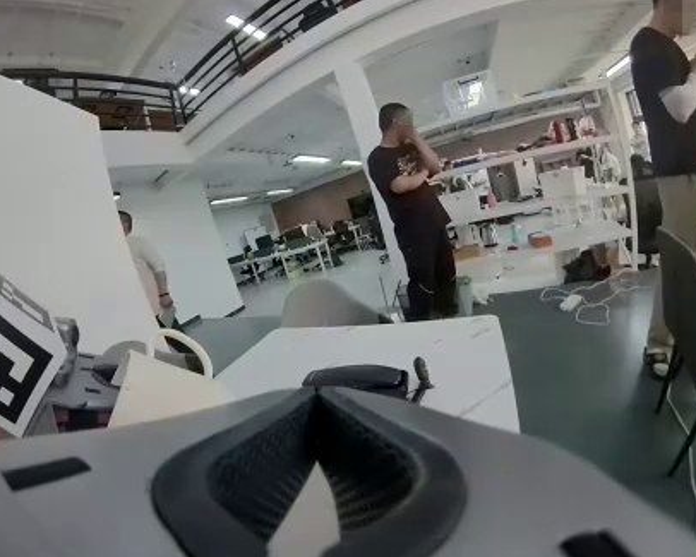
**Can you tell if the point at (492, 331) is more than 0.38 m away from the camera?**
Yes

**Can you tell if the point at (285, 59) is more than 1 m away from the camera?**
Yes

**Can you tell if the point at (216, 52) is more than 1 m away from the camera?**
Yes

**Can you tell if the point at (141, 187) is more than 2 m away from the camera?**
Yes

